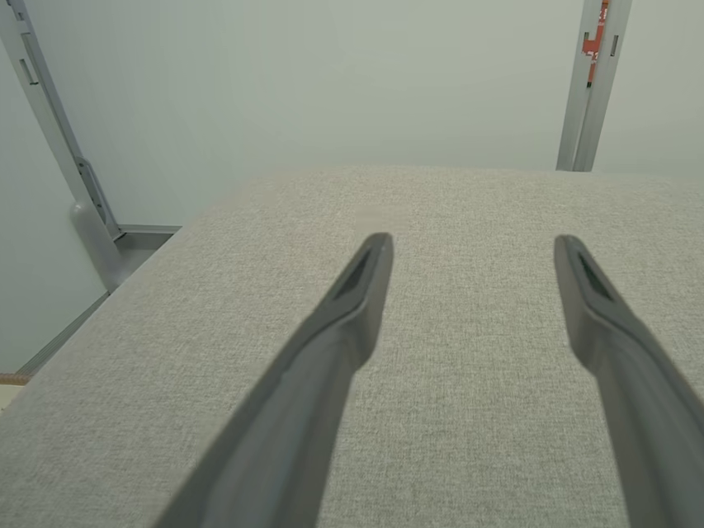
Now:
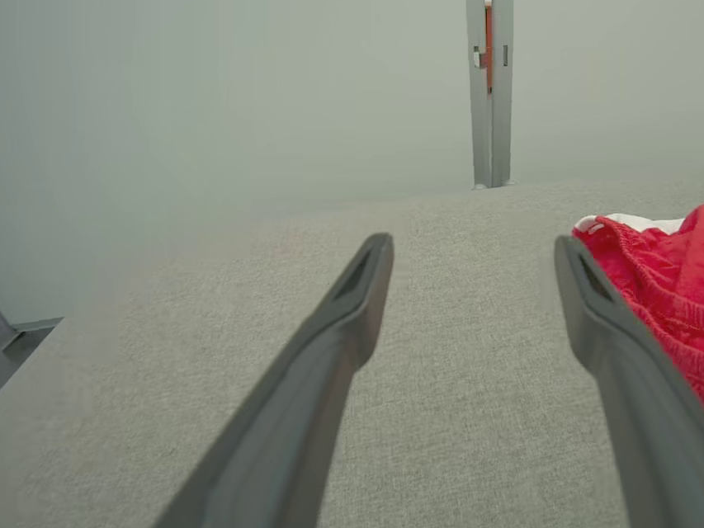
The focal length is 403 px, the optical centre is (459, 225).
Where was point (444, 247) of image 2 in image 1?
[544, 214]
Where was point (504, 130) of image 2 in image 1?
[597, 119]
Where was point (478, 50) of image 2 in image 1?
[587, 36]
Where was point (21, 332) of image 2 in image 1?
[124, 233]
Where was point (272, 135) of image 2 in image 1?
[376, 90]
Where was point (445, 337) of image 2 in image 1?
[547, 291]
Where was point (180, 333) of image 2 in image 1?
[305, 244]
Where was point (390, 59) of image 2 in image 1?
[500, 32]
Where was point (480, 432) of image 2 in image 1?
[580, 376]
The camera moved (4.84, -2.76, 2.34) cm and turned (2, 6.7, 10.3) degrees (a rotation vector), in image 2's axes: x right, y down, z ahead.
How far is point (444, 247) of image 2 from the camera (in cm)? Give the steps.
Match in image 1: (544, 214)
Lens distortion: small
Without the rotation = (544, 214) rotated by (-2, -6.7, -10.3) degrees = (494, 218)
Parallax in x = 494 - 444 = 50 px
Pixels from centre = 494 - 459 = 35 px
Depth = (focal length · move right - pixels from centre · move ahead) / parallax = (403 · 4.84 - 35 · 2.34) / 50 = (1950.52 - 81.9) / 50 = 1868.62 / 50 = 37.4 cm
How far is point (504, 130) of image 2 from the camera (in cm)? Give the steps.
Match in image 1: (597, 119)
Lens distortion: small
Without the rotation = (597, 119) rotated by (-2, -6.7, -10.3) degrees = (527, 119)
Parallax in x = 527 - 504 = 23 px
Pixels from centre = 527 - 459 = 68 px
Depth = (focal length · move right - pixels from centre · move ahead) / parallax = (403 · 4.84 - 68 · 2.34) / 23 = (1950.52 - 159.12) / 23 = 1791.4 / 23 = 77.9 cm
